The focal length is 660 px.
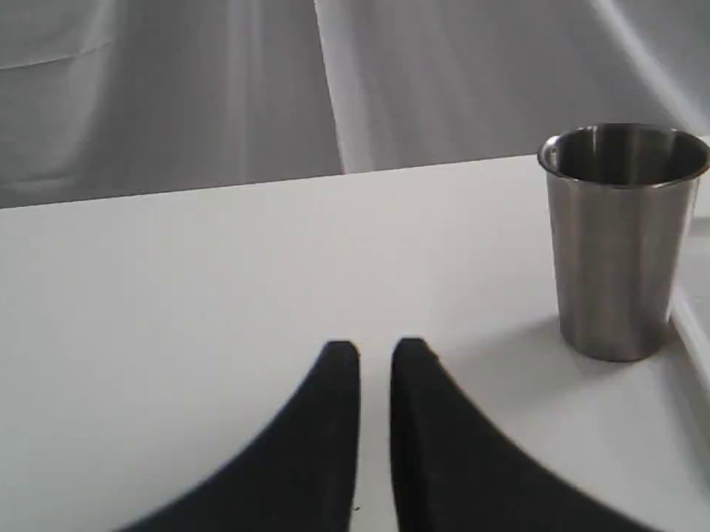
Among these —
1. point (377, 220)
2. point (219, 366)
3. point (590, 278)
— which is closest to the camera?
point (590, 278)

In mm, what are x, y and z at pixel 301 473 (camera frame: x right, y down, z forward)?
(-6, 23, 75)

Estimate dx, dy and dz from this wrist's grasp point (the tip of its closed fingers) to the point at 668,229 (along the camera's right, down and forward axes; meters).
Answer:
(0.159, -0.041, 0.222)

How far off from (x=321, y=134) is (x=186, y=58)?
226 millimetres

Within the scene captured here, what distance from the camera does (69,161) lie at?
104.4 cm

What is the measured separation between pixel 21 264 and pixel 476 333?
0.425 m

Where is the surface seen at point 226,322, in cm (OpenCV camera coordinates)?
(-9.4, 4.1, 49.6)

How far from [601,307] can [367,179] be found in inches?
13.53

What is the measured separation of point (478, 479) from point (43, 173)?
111.2cm

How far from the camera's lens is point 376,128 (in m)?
0.993

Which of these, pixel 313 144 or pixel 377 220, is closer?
pixel 377 220

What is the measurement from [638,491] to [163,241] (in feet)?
1.471

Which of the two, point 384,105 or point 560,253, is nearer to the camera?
point 560,253

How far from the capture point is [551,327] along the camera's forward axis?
17.23 inches

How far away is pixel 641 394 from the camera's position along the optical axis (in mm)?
378

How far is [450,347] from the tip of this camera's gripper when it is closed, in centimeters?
31.8

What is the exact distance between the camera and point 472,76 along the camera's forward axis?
0.966 meters

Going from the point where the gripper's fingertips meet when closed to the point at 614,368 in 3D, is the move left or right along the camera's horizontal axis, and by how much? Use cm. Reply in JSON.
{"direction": "right", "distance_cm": 15.0}

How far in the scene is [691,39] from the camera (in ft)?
3.063

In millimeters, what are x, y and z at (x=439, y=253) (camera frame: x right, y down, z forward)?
(68, -11, 537)

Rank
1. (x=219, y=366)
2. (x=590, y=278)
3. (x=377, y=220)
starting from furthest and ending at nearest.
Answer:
(x=377, y=220), (x=219, y=366), (x=590, y=278)

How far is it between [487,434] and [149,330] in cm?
45.0

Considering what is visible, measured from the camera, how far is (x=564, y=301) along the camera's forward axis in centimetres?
40.6

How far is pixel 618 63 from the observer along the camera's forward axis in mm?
949

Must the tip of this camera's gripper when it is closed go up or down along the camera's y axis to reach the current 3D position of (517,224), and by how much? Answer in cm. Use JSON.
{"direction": "up", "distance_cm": 5.8}

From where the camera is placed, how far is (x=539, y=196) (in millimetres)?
600

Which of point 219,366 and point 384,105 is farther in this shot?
point 384,105
